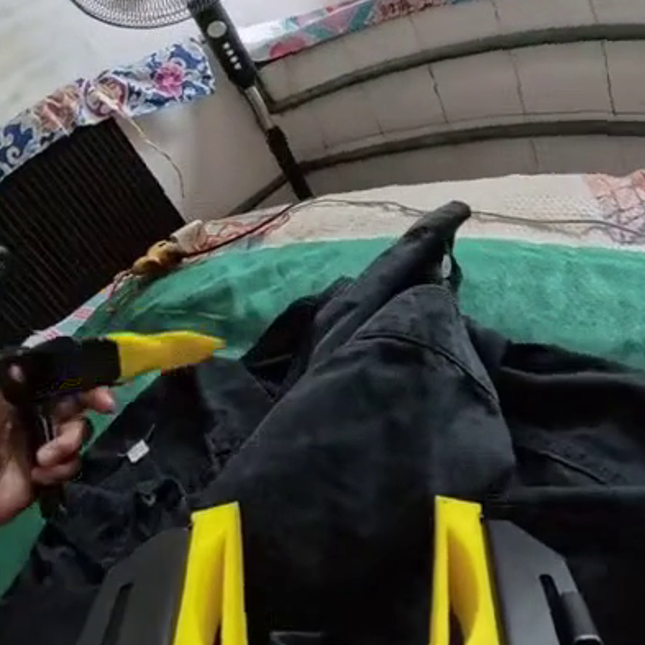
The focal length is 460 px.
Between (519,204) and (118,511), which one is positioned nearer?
(118,511)

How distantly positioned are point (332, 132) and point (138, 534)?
131.0 centimetres

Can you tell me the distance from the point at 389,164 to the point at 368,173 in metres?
0.09

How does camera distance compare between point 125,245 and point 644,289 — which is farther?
point 125,245

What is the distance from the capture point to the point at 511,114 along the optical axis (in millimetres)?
1031

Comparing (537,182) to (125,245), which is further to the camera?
(125,245)

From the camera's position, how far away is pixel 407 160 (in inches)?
50.69

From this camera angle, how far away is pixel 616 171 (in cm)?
93.7

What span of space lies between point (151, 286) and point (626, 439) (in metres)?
0.77

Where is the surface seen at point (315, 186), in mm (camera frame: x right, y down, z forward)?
(-23, -448, 1547)

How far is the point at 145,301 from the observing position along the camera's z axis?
767 mm

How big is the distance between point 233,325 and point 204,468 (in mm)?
224

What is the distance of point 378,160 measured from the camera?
4.415 feet

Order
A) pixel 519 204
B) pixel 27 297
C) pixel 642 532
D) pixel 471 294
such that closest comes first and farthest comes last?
pixel 642 532 → pixel 471 294 → pixel 519 204 → pixel 27 297

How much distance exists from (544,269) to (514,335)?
0.08 m

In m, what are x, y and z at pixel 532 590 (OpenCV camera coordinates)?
(0.042, 0.049, 0.073)

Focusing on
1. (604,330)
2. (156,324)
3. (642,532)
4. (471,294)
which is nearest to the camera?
(642,532)

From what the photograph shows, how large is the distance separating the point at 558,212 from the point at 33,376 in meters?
0.48

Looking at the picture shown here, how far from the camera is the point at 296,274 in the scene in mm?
537

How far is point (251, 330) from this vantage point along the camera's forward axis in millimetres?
496

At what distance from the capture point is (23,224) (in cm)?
98.6

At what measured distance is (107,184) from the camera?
44.02 inches

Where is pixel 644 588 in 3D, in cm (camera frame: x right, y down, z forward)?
(12.2, 8.7, 12.5)
